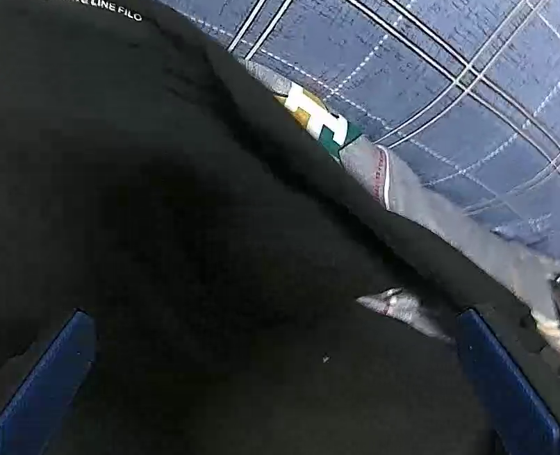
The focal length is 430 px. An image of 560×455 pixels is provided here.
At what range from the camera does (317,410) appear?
0.213 metres

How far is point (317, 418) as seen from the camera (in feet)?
0.691

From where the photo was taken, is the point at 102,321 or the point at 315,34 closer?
the point at 102,321

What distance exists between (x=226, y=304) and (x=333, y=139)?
0.166 meters

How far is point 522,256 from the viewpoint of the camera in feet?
1.589

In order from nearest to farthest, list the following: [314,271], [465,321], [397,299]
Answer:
[465,321], [314,271], [397,299]

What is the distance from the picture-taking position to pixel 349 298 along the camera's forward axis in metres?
0.249

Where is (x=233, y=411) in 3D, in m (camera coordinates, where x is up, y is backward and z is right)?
(-0.087, -0.187, -0.021)

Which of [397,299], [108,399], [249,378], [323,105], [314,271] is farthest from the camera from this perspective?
[323,105]

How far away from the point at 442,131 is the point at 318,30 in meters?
0.141

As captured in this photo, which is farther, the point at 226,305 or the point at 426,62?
the point at 426,62

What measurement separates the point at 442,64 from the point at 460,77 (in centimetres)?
2.1

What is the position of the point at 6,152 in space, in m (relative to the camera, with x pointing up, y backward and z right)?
(0.029, -0.150, -0.114)

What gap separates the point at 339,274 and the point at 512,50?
0.211 m

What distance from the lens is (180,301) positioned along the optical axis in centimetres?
18.8

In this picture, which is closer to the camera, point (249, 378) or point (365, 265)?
point (249, 378)

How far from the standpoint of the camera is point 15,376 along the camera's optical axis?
0.246ft

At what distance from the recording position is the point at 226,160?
0.728ft

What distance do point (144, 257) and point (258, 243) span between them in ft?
0.200

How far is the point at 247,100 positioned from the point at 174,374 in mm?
148

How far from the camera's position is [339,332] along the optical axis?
0.778 feet

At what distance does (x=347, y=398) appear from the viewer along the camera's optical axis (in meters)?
0.225

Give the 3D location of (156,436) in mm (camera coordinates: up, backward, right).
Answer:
(-91, -164, -52)
